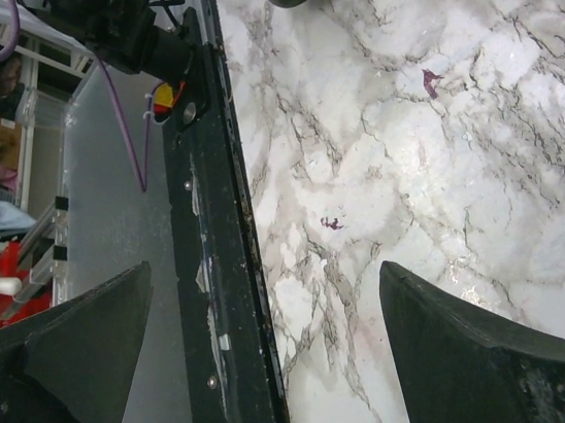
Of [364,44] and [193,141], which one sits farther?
[193,141]

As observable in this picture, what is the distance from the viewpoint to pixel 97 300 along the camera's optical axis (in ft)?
0.355

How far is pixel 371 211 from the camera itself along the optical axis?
12.59 inches

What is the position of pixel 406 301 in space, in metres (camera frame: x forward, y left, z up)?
(0.116, -0.036, -0.026)

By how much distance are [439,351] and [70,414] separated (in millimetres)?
87

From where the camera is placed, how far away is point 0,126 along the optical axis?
215.3 centimetres

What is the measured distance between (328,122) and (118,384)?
30.0 cm

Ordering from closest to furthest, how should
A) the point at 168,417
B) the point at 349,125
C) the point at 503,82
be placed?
the point at 503,82
the point at 349,125
the point at 168,417

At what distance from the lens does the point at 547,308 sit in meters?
0.224

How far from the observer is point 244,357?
0.389m

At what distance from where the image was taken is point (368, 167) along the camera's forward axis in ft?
1.084

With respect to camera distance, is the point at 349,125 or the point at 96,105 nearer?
the point at 349,125

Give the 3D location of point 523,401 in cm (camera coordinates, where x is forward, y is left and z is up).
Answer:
(6.0, -3.7, -2.9)

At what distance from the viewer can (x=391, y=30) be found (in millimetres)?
341

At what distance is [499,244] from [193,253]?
33.7 centimetres

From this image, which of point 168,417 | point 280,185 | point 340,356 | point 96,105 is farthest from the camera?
point 96,105

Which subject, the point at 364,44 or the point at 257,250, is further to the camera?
the point at 257,250

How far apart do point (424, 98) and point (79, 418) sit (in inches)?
11.63

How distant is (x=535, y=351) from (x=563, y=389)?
1.7 cm

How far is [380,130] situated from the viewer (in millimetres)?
328

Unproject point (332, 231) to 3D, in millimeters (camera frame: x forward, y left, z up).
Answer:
(344, -42, -17)

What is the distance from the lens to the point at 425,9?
321 millimetres

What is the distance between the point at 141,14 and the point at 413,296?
0.497m
